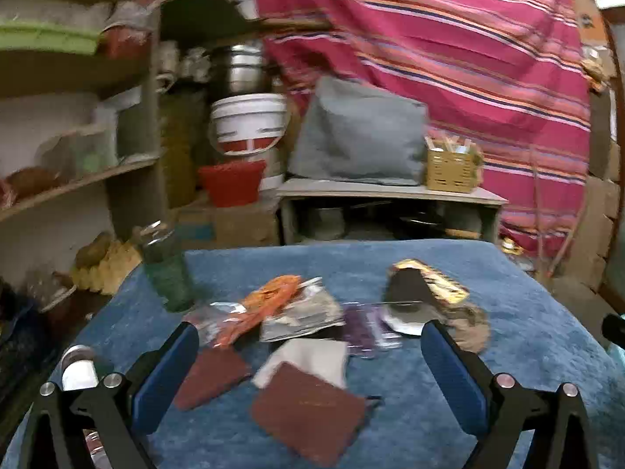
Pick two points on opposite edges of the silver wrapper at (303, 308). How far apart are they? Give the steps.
Physical size ≈ 8.8 cm
Endpoints: (264, 321), (335, 299)
Apparent size = √((335 − 264)² + (321 − 299)²) = 74 px
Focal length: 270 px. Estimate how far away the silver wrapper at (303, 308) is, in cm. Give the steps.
Distance from the camera = focal length × physical size / apparent size = 270 × 8.8 / 74 = 32.1 cm
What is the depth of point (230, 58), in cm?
78.8
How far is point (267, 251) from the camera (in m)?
0.47
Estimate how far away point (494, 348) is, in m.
0.24
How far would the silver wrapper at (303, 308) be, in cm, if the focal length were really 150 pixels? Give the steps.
Distance from the camera = focal length × physical size / apparent size = 150 × 8.8 / 74 = 17.8 cm
